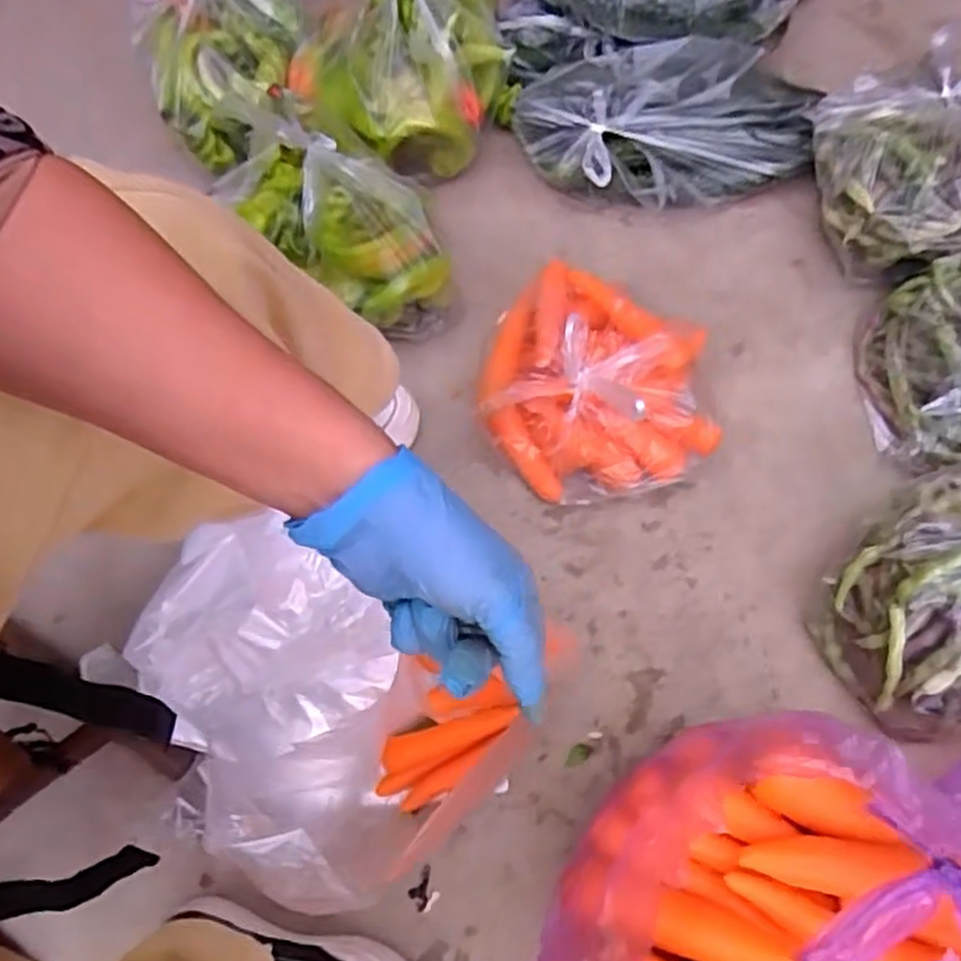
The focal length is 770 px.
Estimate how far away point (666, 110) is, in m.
0.88
